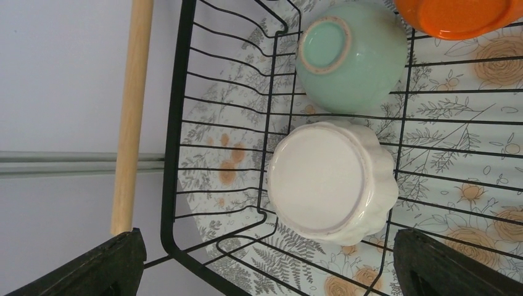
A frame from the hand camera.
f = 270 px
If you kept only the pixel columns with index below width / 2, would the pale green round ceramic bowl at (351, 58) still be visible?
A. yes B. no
B
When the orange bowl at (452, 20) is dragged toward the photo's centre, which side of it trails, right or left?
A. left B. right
B
